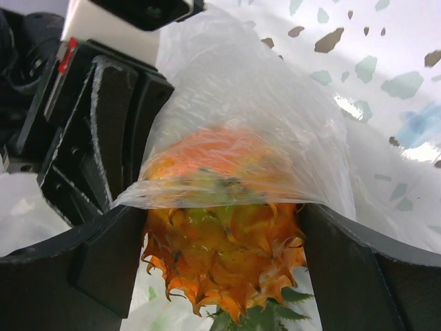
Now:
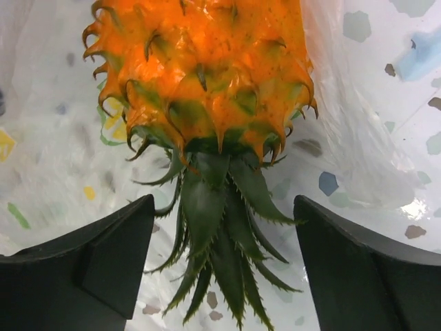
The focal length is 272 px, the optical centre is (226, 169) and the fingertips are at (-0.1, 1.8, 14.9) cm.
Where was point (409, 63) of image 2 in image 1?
[409, 134]
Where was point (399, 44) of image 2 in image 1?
[397, 121]
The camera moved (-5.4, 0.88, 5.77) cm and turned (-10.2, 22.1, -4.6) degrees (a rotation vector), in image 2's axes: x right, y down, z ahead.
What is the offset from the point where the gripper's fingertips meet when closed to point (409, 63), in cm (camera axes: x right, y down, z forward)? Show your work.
In image 1: (409, 134)
Lens distortion: small
Corrected for the turn = (409, 134) rotated by (10.2, -22.1, 4.6) degrees = (290, 102)
Parallax in x = 290 - 409 = -119 px
Pixels from centre = 290 - 226 = 64 px
Depth = (focal length · move right - pixels from centre · move ahead) / parallax = (272 · (-5.4) - 64 · 5.77) / (-119) = (-1468.8 - 369.28) / (-119) = -1838.08 / (-119) = 15.4 cm
Right of the camera ≈ 10.5 cm
Down from the camera ≈ -6.2 cm
Offset = (right, down, depth) - fingertips = (10.5, -6.2, 15.4) - (-0.1, 1.8, 14.9) = (10.6, -8.0, 0.5) cm
Between the fingers? no
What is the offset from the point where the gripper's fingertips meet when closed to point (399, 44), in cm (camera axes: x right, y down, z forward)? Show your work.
In image 1: (397, 121)
Lens distortion: small
Corrected for the turn = (397, 121) rotated by (10.2, -22.1, 4.6) degrees = (283, 88)
Parallax in x = 283 - 399 = -116 px
Pixels from centre = 283 - 226 = 57 px
Depth = (focal length · move right - pixels from centre · move ahead) / parallax = (272 · (-5.4) - 57 · 5.77) / (-116) = (-1468.8 - 328.89) / (-116) = -1797.69 / (-116) = 15.5 cm
Right of the camera ≈ 10.0 cm
Down from the camera ≈ -7.2 cm
Offset = (right, down, depth) - fingertips = (10.0, -7.2, 15.5) - (-0.1, 1.8, 14.9) = (10.1, -9.0, 0.6) cm
Between the fingers? no
